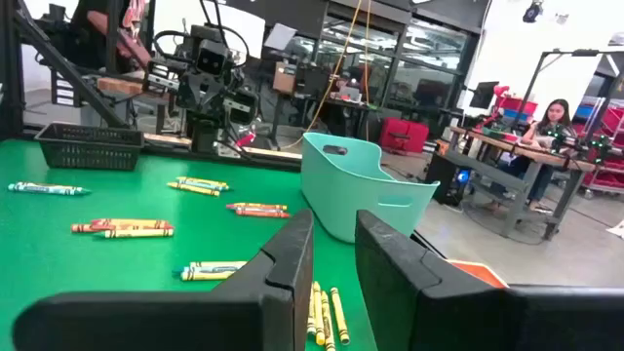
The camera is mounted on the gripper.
<question>What is the yellow crayon near 343,332's position relative to the fingertips, in the tool frame? Round it. Spell it out.</question>
<answer>two centimetres to the right / twenty centimetres down / fourteen centimetres forward</answer>
<question>What's the left-right separation from the fingertips to the teal bin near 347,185? Round it. Spell it out.</question>
<answer>five centimetres to the right</answer>
<question>How far must the end effector move forward until its tips are level with the teal bin? Round it. Spell it out.</question>
<answer>thirty-three centimetres</answer>
<question>What about the yellow-gold crayon near 328,313, within 11 centimetres of the jaw tips?</question>
<answer>no</answer>
